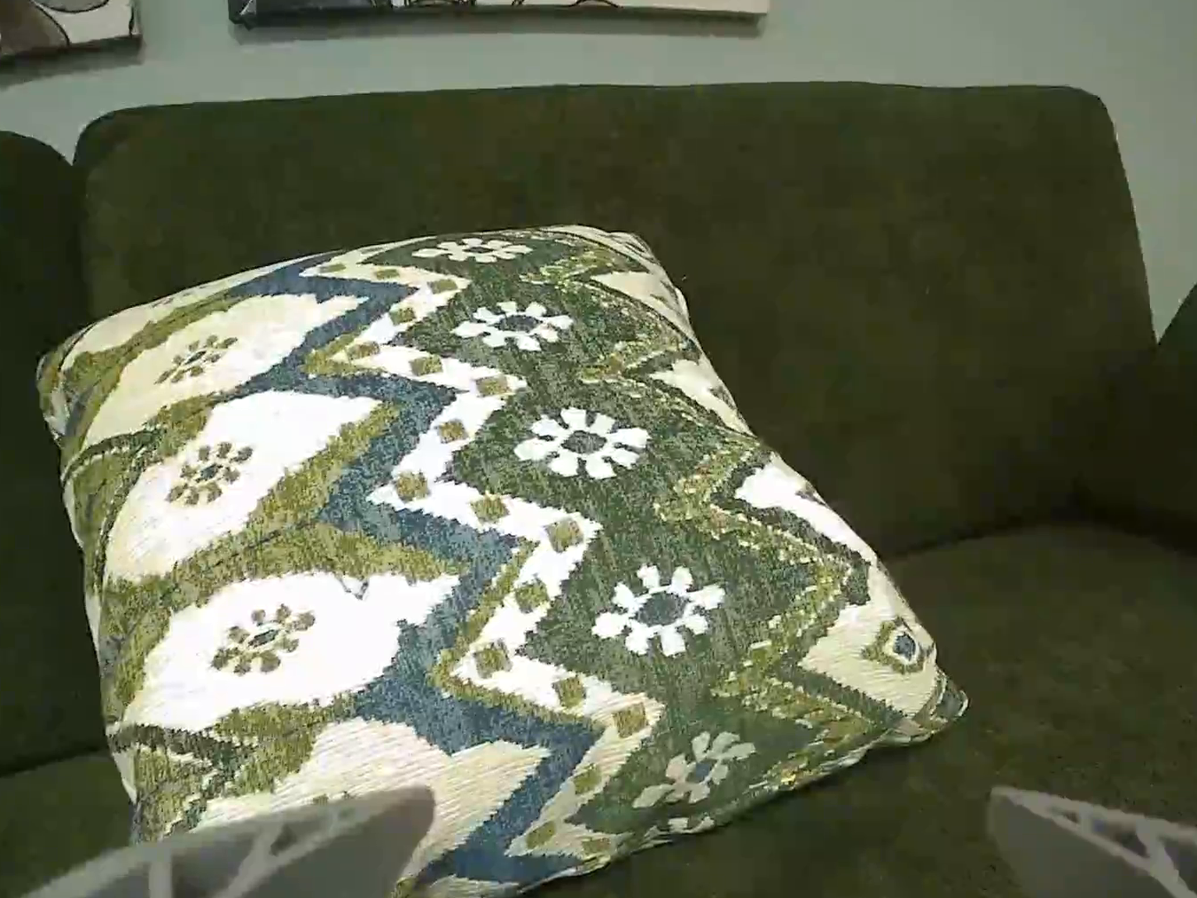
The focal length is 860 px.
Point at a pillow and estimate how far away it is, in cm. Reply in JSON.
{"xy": [430, 511], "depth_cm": 36.0}
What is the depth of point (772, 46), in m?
1.037
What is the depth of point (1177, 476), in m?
0.738
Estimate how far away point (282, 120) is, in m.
0.597
